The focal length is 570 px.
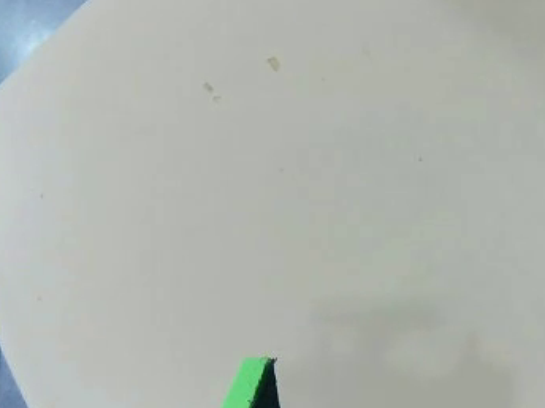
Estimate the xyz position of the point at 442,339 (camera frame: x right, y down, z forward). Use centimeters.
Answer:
(11.5, 9.4, 37.3)

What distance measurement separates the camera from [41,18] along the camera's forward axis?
174.0cm

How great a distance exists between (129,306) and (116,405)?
8.9cm

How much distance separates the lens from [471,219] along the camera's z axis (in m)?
0.375

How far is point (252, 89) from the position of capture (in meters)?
0.445

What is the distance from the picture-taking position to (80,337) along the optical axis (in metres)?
0.479

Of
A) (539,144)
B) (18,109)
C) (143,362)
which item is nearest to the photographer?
(539,144)

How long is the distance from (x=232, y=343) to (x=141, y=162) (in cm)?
16.8

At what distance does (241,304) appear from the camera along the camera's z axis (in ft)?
1.404

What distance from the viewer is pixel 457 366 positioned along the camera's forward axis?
367 mm

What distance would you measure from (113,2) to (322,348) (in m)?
0.365

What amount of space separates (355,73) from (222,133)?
11.5cm

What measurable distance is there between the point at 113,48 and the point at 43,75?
0.286 ft

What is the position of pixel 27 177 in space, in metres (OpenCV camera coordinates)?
(-0.237, -0.023, 0.520)

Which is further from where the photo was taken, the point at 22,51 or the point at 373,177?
the point at 22,51

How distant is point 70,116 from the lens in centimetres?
50.9

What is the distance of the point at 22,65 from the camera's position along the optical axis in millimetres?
541

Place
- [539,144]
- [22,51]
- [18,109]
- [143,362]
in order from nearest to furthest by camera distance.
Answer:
[539,144] < [143,362] < [18,109] < [22,51]

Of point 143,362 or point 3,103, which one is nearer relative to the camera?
point 143,362

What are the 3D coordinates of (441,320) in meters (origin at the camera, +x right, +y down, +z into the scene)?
(0.114, 0.081, 0.375)

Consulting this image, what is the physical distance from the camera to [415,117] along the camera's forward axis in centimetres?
39.6

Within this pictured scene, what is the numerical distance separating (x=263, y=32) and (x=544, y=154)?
0.777ft

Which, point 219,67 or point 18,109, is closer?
point 219,67
